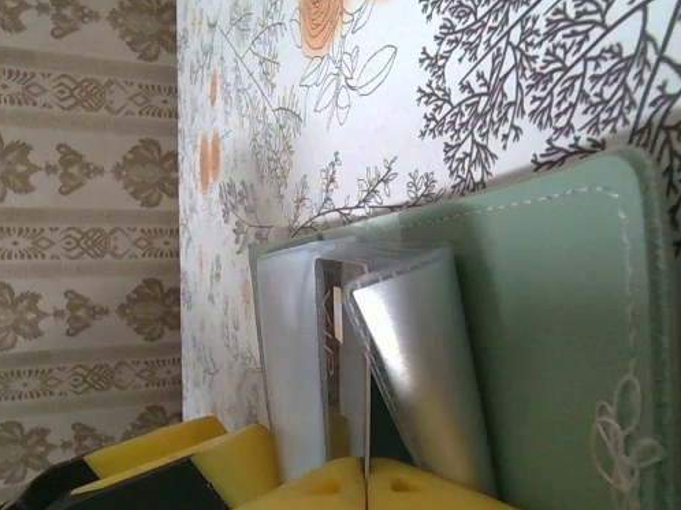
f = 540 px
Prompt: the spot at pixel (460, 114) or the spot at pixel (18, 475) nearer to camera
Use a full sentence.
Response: Of the spot at pixel (460, 114) and the spot at pixel (18, 475), the camera is closer to the spot at pixel (460, 114).

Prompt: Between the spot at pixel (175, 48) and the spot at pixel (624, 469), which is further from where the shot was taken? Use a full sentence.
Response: Of the pair the spot at pixel (624, 469) and the spot at pixel (175, 48), the one farther out is the spot at pixel (175, 48).

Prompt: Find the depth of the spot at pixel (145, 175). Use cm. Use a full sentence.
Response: The spot at pixel (145, 175) is at a depth of 54.7 centimeters.

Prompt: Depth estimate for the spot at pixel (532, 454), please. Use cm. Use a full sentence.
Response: In camera coordinates, the spot at pixel (532, 454) has a depth of 7.4 centimeters.

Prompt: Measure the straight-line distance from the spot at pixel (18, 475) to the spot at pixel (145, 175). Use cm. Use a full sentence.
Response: In the real scene, the spot at pixel (18, 475) and the spot at pixel (145, 175) are separated by 33.3 centimeters, point to point.

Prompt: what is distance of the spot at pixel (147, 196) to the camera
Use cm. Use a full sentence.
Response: The scene depth at the spot at pixel (147, 196) is 55.1 centimeters.

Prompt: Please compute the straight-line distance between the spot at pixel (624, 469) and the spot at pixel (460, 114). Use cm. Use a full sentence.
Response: The distance of the spot at pixel (624, 469) from the spot at pixel (460, 114) is about 6.2 centimeters.

